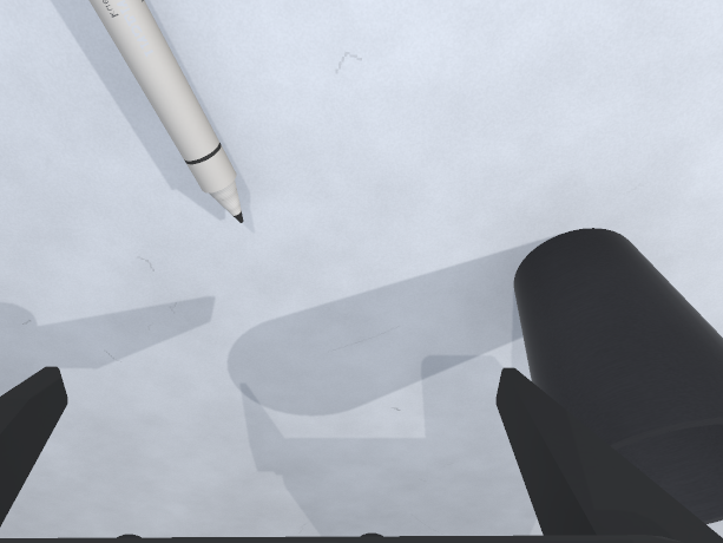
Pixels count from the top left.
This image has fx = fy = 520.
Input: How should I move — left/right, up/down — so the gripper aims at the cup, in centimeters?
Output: right by 9.3 and up by 0.0
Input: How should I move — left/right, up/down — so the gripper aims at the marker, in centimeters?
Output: left by 3.4 and up by 7.0
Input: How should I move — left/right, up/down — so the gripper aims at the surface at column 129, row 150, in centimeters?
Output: left by 5.2 and up by 4.2
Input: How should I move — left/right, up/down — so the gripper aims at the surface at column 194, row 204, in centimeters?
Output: left by 3.5 and up by 2.1
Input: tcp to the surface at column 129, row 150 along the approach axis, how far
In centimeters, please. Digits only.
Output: 6.4
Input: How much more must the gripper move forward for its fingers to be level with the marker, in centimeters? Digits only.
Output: 4.5
